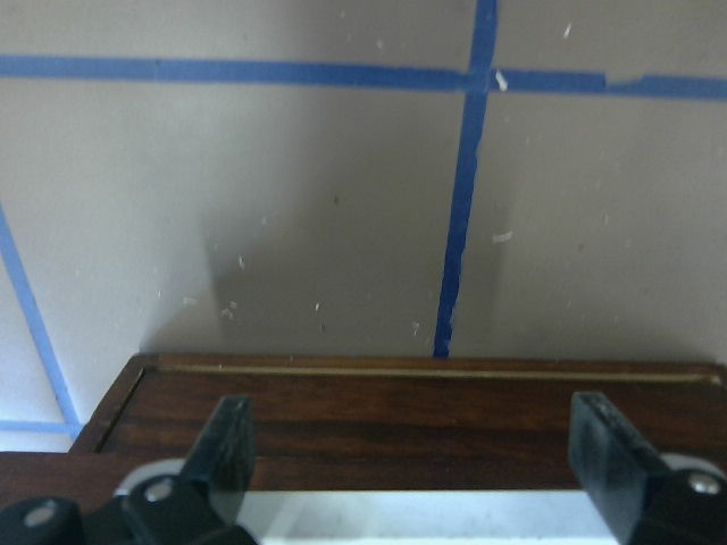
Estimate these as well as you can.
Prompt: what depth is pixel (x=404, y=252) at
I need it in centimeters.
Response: 27.6

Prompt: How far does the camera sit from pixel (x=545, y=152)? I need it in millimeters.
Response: 246

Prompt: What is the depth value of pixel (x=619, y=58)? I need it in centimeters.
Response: 22.4

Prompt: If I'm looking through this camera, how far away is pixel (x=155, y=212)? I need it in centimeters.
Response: 26.9

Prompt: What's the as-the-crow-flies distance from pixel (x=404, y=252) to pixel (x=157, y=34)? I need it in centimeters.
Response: 15.0

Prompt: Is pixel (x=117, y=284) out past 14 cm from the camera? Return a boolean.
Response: true

